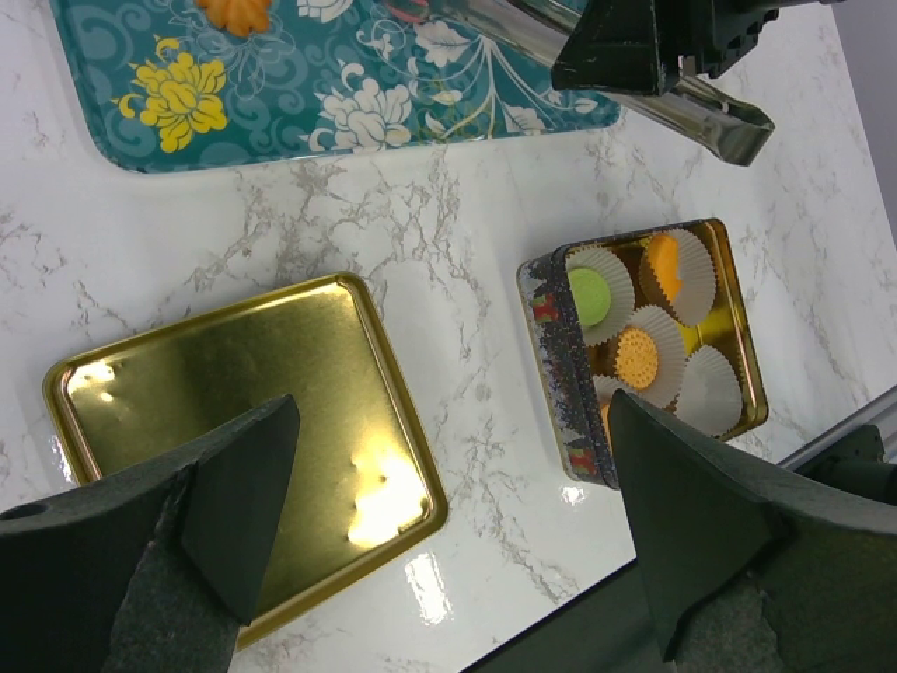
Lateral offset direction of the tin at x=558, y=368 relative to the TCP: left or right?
right
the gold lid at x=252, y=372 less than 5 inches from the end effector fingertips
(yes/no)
no
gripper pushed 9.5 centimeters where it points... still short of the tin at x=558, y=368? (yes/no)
yes
